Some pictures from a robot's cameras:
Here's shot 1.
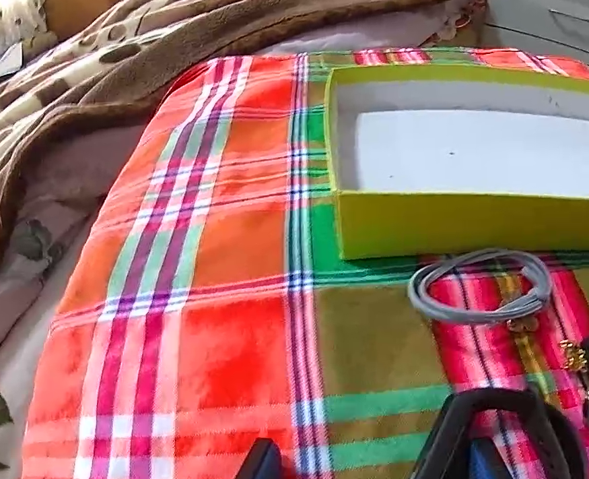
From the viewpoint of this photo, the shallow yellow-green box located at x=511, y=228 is 15.1 cm away.
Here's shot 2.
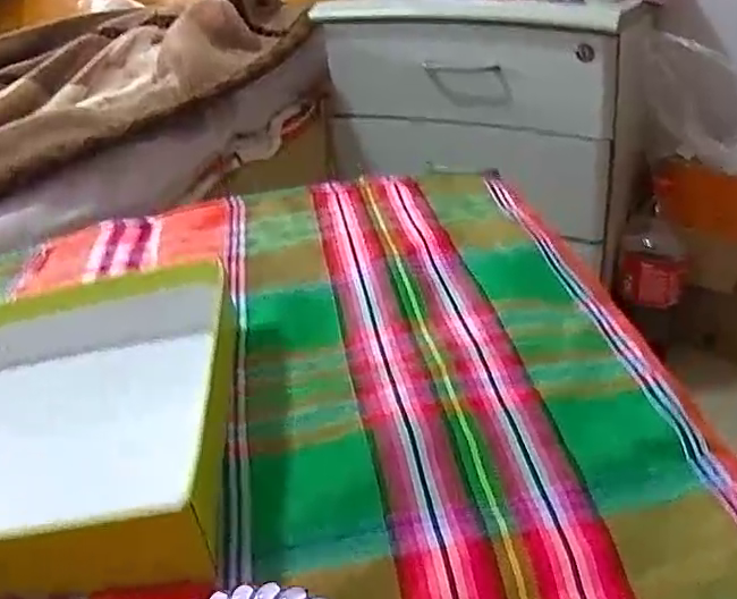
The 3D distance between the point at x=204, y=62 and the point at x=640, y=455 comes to 80.8 cm.
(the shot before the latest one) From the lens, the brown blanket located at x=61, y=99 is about 50.4 cm away.
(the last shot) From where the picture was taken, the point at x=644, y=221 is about 101.8 cm away.
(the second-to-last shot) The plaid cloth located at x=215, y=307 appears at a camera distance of 15.9 cm.
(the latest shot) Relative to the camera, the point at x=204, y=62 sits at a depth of 87.3 cm.
